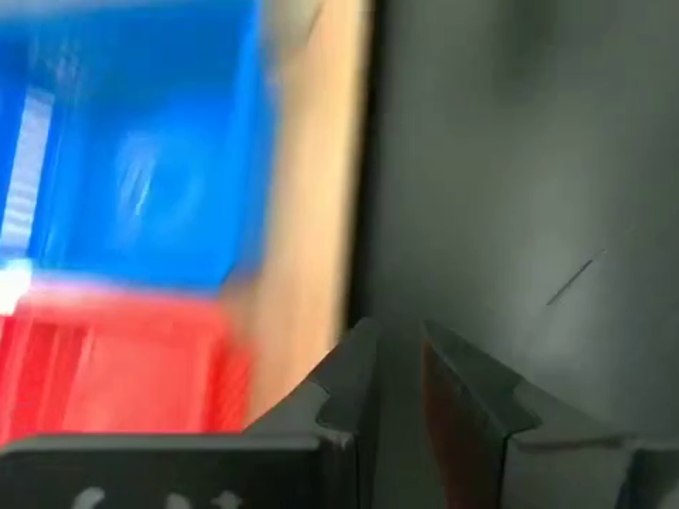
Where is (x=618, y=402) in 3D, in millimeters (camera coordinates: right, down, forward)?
(147, 78, 232)

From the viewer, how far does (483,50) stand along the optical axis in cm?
27.0

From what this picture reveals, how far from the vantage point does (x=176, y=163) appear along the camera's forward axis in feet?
0.916

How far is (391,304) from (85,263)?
0.185 meters

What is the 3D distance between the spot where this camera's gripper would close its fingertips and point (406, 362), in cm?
15.8

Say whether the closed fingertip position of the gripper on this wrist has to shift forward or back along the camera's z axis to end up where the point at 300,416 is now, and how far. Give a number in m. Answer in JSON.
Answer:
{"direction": "back", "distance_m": 0.047}

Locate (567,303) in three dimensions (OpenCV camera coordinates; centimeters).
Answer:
(12.4, 2.7, 24.3)

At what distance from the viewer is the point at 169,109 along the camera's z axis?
0.287 m

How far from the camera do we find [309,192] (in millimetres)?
240

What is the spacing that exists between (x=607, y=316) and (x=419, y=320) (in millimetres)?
101

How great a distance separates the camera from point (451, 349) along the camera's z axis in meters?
0.086

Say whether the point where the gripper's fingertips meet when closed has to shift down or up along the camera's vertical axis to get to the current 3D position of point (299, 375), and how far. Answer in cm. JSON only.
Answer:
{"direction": "down", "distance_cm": 4.1}

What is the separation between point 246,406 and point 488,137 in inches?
7.83

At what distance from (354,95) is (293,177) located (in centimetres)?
5.8

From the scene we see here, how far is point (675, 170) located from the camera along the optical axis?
238mm

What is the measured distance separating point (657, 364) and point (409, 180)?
6.51 inches

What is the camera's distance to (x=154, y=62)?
273 mm

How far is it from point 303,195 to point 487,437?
7.51 inches

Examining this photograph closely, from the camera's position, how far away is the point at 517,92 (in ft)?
0.860

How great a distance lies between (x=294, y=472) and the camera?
0.035 m

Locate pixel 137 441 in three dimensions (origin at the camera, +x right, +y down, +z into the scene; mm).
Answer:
(-16, 15, 36)

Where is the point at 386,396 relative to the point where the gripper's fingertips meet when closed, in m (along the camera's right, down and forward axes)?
(0.013, 0.061, 0.152)
